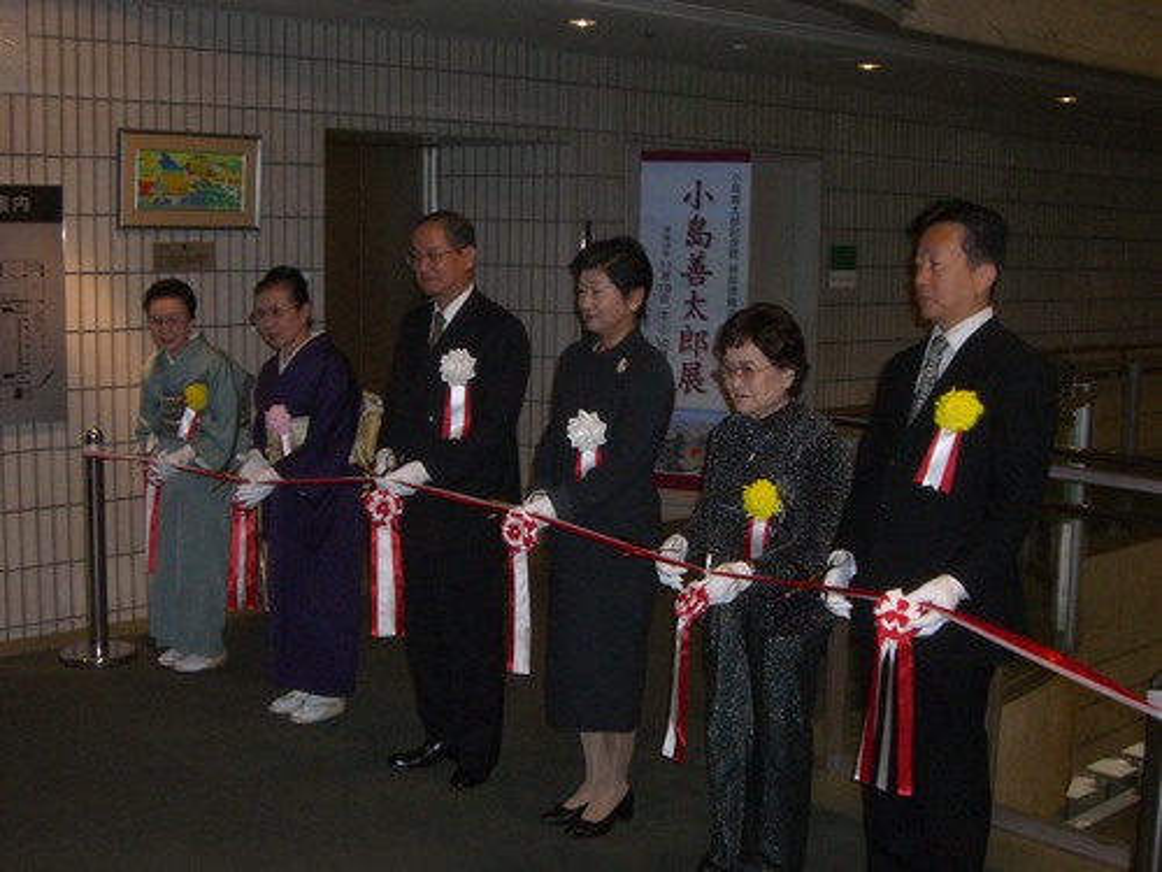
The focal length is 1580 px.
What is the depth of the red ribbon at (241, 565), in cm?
512.0
